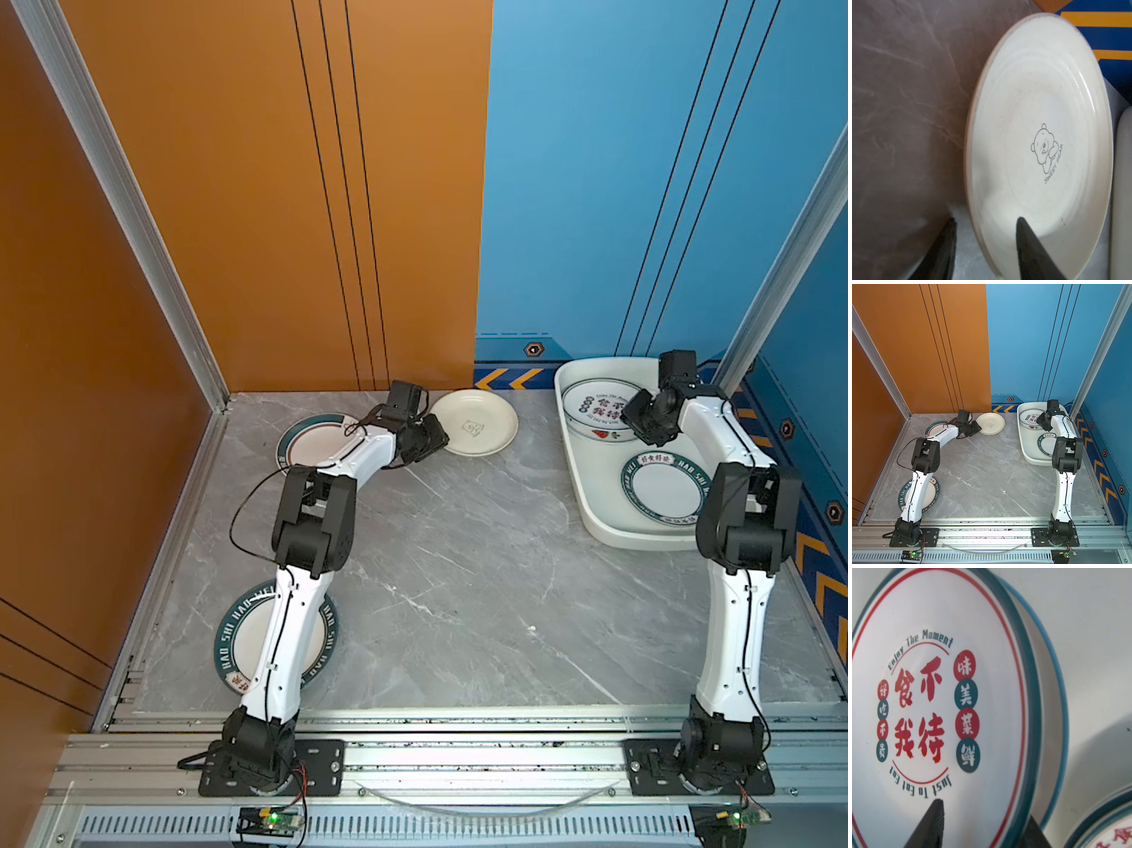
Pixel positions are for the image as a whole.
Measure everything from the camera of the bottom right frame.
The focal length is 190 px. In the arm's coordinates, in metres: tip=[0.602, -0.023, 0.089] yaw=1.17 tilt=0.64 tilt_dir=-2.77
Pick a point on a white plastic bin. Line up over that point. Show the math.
White plastic bin: pixel (1122, 624)
Spot straight below the gripper: (977, 805)
Gap right in the picture ≈ 0.070 m
Gap up in the picture ≈ 0.094 m
Picture right, in the arm's axes = (cos(yaw), sin(yaw)) = (cos(1.17), sin(1.17)) = (0.390, 0.921)
Picture up, in the arm's axes = (-sin(yaw), cos(yaw)) = (-0.921, 0.390)
Move = gap right × picture right + gap up × picture up = 0.070 × (0.390, 0.921) + 0.094 × (-0.921, 0.390) = (-0.059, 0.101) m
Target = tip + move = (0.602, -0.023) + (-0.059, 0.101) = (0.543, 0.078) m
Distance to move = √((-0.059)² + 0.101²) = 0.117 m
Lined up to begin with (within 0.02 m)? 0.117 ≥ 0.02, so no
